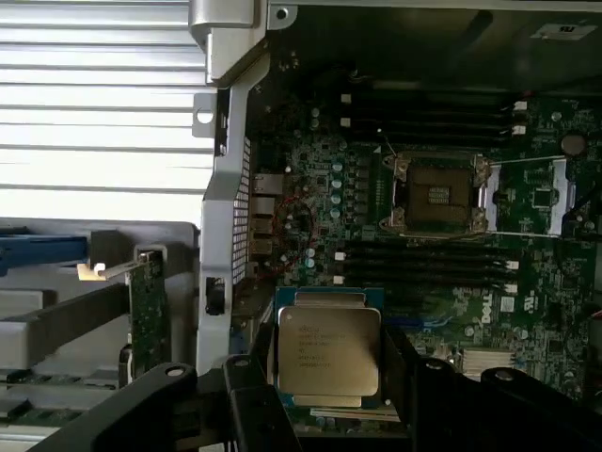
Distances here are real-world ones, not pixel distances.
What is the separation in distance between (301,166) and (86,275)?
0.19 m

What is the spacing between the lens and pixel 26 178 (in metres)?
0.37

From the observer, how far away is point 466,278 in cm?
33.4

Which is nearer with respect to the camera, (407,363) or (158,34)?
(407,363)

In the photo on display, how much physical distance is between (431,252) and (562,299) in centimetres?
12.7

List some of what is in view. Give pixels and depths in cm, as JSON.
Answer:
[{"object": "cpu", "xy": [330, 350], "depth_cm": 13.4}, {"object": "socket", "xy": [437, 194], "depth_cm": 33.0}]

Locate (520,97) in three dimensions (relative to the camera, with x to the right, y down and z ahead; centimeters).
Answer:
(19.1, -11.5, 31.7)

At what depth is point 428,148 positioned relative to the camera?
13.09 inches

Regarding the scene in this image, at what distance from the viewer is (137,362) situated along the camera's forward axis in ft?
0.96

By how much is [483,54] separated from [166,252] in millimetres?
291

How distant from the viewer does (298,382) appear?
0.438 ft

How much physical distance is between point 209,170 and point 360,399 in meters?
0.28

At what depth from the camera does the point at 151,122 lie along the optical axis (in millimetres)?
362

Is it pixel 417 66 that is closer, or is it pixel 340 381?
pixel 340 381

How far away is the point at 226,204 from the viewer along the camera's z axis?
188 mm

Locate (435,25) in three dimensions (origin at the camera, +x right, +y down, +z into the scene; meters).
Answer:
(0.076, -0.115, 0.207)

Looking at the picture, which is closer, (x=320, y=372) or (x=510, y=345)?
(x=320, y=372)

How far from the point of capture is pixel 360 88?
13.09 inches
